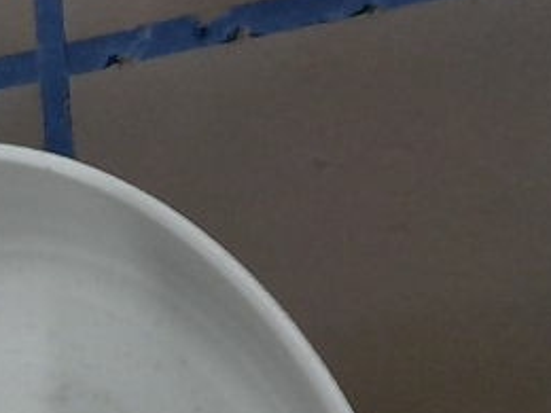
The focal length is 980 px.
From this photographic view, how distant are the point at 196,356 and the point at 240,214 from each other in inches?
3.62

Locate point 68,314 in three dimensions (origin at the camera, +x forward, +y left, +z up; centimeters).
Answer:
(20.3, 4.2, -2.2)

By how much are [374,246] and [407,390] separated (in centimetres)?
3.9

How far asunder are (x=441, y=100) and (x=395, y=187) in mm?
26

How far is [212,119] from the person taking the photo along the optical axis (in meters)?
0.29

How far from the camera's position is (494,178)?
251mm

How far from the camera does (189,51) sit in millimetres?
291

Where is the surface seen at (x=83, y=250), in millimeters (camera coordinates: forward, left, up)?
(200, 38, -9)

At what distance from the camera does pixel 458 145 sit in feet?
0.84

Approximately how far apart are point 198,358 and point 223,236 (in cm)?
9.2

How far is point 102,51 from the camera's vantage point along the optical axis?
11.99 inches

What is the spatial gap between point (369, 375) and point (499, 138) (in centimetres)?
7.2

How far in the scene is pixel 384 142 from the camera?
0.867ft

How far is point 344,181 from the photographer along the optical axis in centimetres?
26.8

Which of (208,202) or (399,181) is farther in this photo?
(208,202)

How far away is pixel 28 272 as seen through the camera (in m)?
0.20

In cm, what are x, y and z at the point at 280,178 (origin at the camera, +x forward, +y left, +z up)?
(27.6, -0.2, 0.8)

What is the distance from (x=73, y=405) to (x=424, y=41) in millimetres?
131

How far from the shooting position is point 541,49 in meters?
0.25

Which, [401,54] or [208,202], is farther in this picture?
[208,202]
